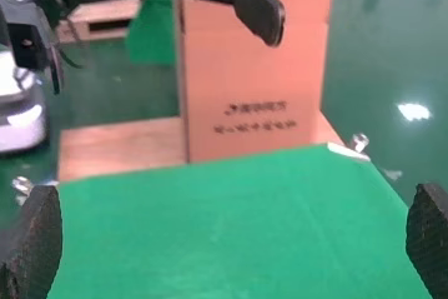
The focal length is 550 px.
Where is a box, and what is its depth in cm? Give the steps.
Pixel: (248, 81)
Opposite edges: (177, 57), (326, 47)
Apparent span = √((326 − 177)² + (57 − 47)²) = 149 px
True span ≈ 37.8 cm
Depth = focal length × true span / apparent span = 550 × 37.8 / 149 = 139.5 cm
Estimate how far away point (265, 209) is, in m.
0.838
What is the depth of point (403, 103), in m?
2.087
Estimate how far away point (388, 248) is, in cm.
76.2
